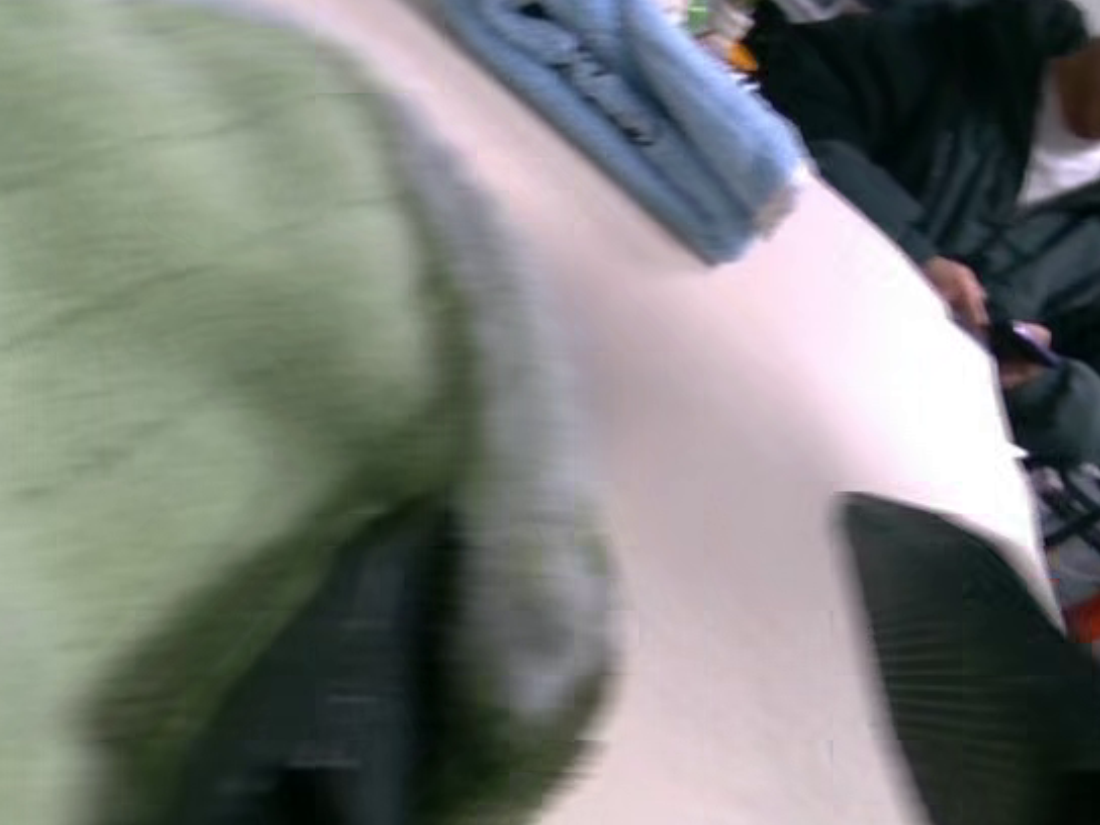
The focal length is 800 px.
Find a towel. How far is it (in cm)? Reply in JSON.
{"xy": [577, 35], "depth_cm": 29.7}
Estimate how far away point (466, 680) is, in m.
0.08
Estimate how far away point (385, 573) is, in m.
0.08
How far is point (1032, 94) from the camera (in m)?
0.92
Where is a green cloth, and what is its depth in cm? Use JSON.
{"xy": [195, 373], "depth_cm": 9.6}
